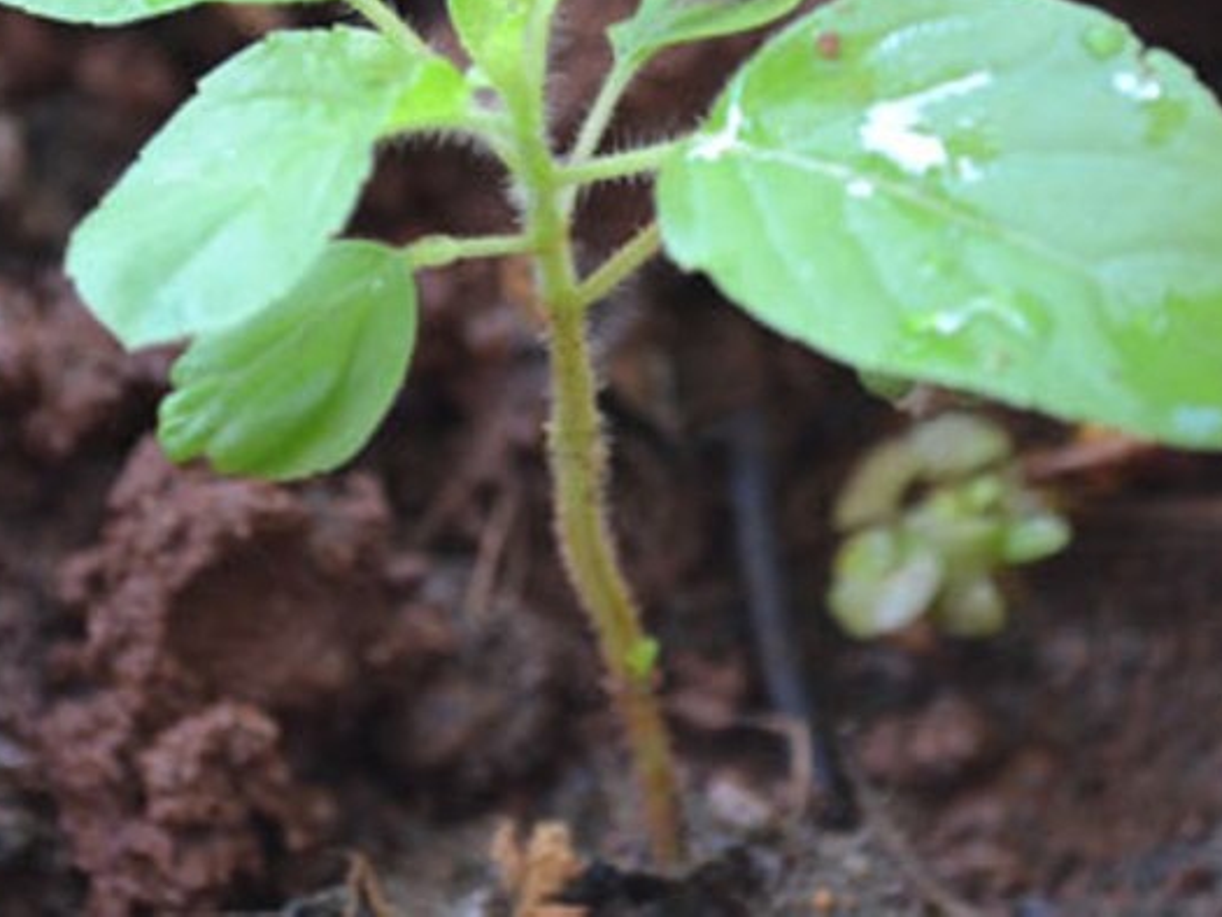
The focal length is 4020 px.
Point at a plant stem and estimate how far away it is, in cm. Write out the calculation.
Position in the image: (592, 499)
Opposite edges: (536, 147), (662, 864)
Size in the image = sqrt((662 - 536)**2 + (864 - 147)**2) = 728 px
Physical size ~ 4.1 cm
Distance = focal length * physical size / size in the image = 4020 * 4.1 / 728 = 22.6 cm
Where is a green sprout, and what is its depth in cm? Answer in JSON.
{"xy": [769, 196], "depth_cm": 19.5}
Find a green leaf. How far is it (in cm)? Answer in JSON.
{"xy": [1002, 212], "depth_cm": 19.2}
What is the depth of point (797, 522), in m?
0.274
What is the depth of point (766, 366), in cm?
27.6
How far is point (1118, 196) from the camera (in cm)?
19.2
